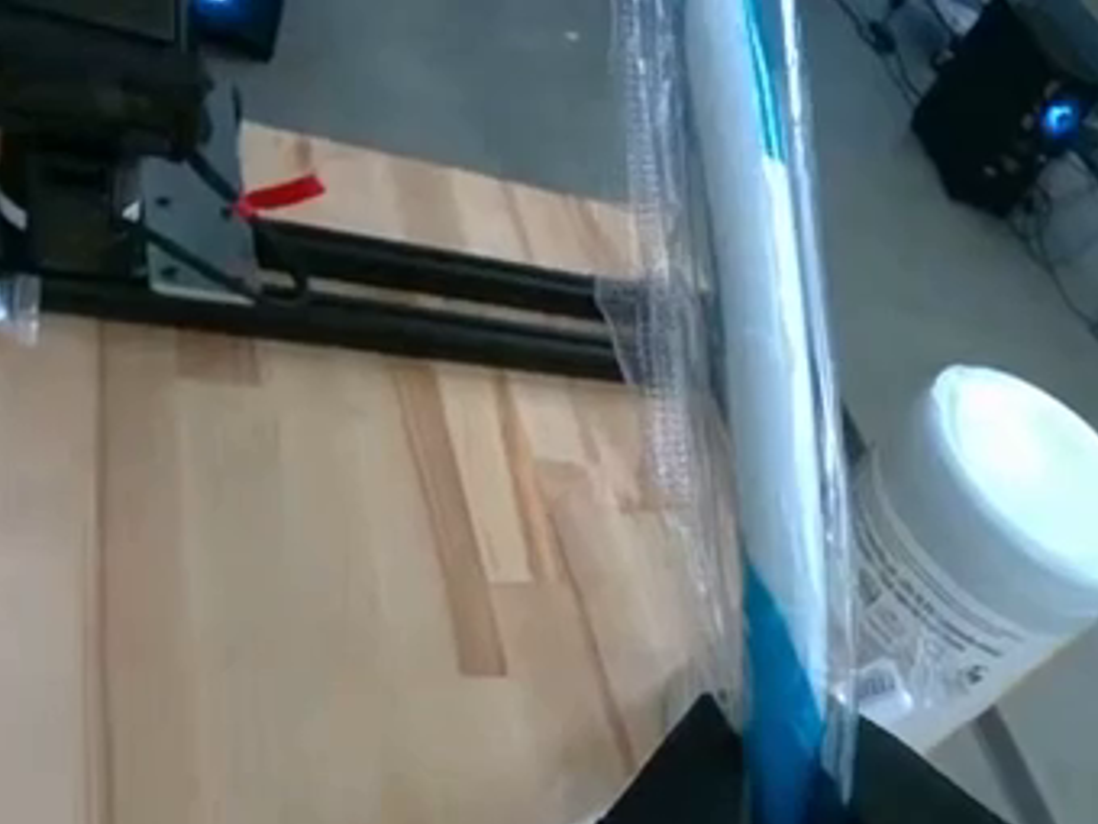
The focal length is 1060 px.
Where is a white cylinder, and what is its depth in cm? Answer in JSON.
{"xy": [1002, 512], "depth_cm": 35.4}
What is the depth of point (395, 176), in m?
0.664
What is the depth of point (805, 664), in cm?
8.9
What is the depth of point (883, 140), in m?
3.377
